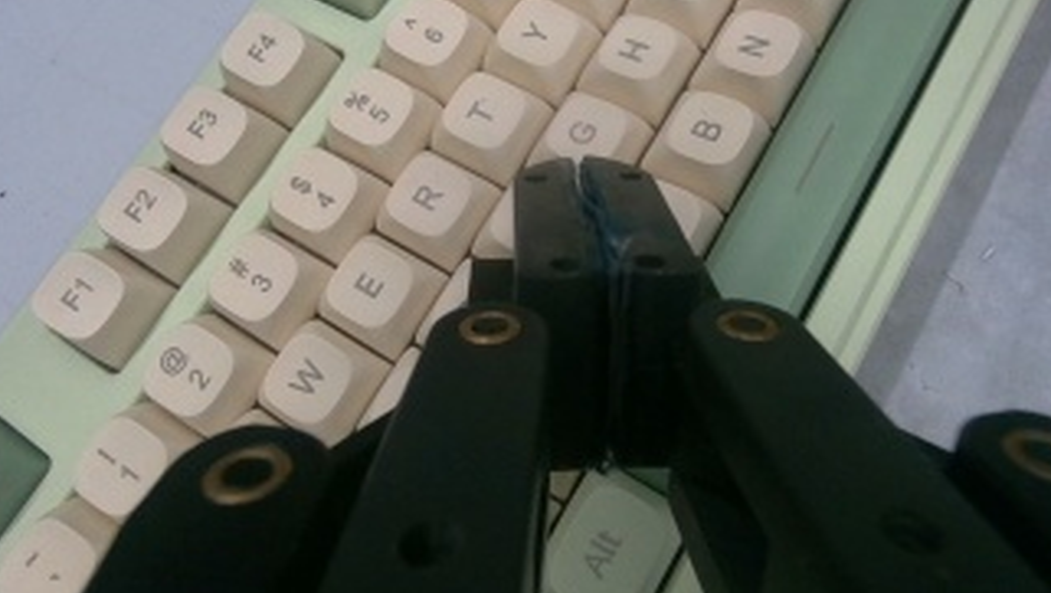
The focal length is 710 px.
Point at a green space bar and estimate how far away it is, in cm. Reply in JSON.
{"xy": [784, 227], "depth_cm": 11.6}
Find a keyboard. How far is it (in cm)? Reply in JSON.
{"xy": [735, 27], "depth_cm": 12.9}
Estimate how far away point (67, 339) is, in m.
0.128
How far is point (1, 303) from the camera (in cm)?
17.9
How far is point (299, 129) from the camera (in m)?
0.142
